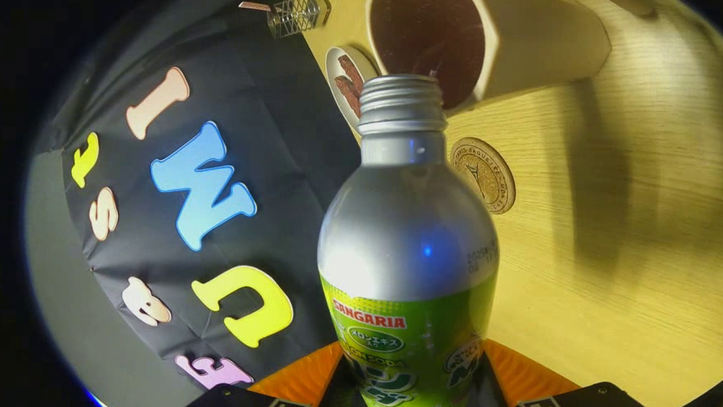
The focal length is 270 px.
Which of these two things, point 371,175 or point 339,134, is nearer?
point 371,175

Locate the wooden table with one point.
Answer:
(661,241)

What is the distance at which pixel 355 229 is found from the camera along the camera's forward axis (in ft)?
0.254

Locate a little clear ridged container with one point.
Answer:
(300, 13)

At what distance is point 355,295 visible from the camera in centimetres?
7.6

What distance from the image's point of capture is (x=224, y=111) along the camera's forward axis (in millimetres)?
661

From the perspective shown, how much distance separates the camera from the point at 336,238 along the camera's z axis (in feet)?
0.268

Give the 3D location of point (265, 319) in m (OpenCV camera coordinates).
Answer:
(-0.331, 0.409, 0.757)

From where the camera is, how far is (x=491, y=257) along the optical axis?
0.255 ft

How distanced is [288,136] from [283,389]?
2.300 feet

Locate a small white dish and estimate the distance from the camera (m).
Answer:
[346,82], 0.456 m

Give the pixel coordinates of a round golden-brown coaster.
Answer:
(484, 174)

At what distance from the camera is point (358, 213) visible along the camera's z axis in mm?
79

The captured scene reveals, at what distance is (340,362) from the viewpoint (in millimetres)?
108

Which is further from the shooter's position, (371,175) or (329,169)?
(329,169)

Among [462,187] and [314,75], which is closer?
[462,187]

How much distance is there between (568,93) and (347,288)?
7.57 inches

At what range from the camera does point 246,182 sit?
70.2 centimetres

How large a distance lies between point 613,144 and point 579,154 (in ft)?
0.106

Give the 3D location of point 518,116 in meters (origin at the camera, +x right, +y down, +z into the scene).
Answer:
(0.124, -0.089, 0.185)

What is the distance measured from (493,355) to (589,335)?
21.6 centimetres

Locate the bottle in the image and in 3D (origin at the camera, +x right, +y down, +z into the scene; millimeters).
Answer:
(408, 257), at (12, 17, 70)

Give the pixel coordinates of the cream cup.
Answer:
[530,38]
